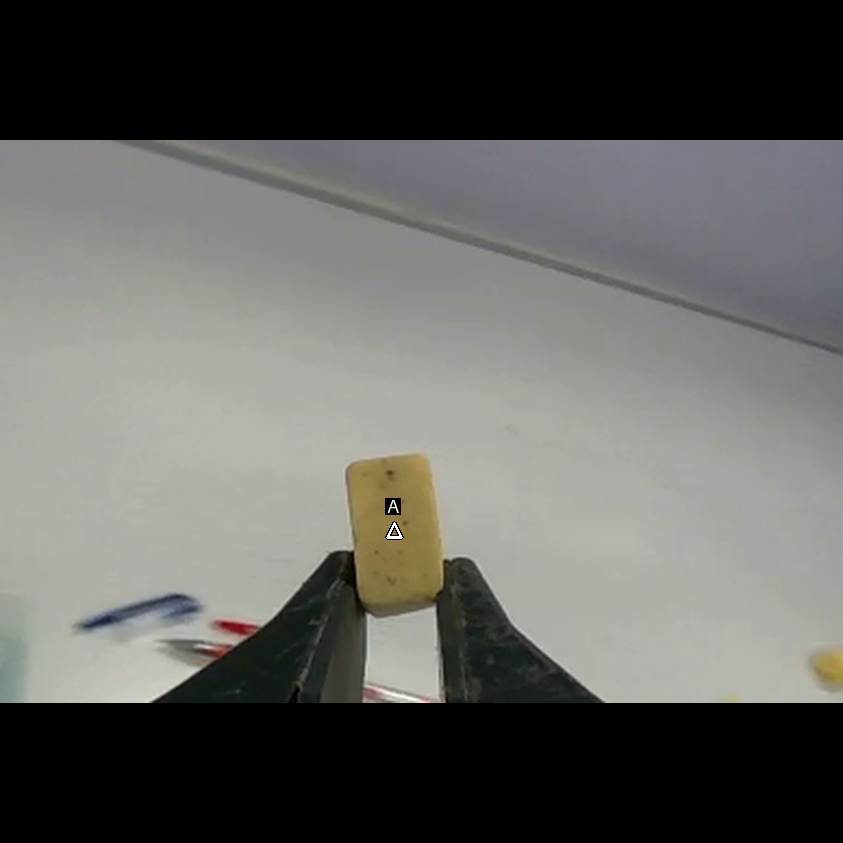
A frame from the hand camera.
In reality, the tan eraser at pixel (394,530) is 14 mm wide.
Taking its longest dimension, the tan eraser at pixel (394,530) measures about 25 mm.
